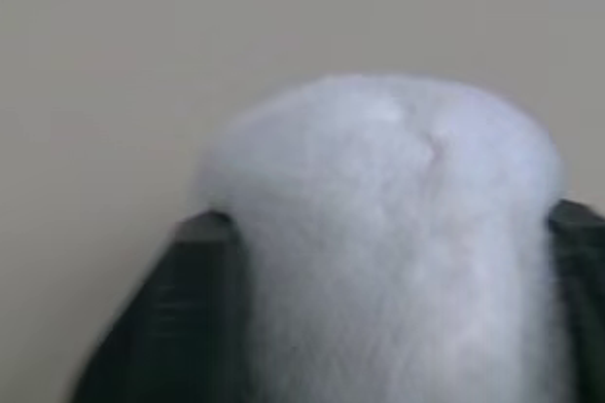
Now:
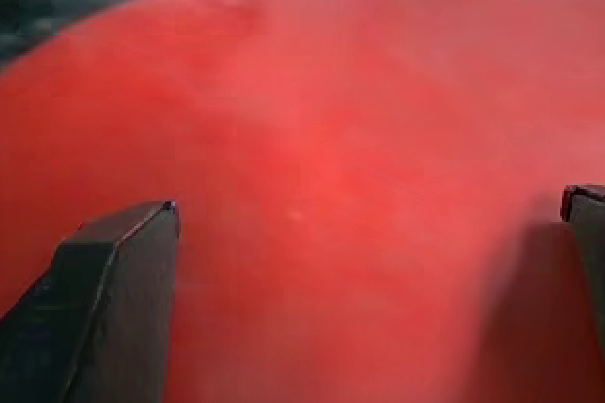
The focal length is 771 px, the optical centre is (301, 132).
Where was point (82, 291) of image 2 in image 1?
on the gripper
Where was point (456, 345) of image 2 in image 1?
out of view
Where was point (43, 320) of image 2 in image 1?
on the gripper
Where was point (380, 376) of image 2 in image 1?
out of view
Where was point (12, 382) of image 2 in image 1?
on the gripper
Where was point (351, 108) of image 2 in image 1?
out of view
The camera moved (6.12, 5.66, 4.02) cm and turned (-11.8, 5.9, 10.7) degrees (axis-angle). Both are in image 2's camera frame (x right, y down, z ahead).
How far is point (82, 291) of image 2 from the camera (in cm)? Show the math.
In image 1: it moves with the camera, so can't triangulate
Depth ≈ 7.2 cm
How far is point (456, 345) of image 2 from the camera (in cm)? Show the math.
In image 1: out of view, so can't triangulate
Depth ≈ 10.1 cm
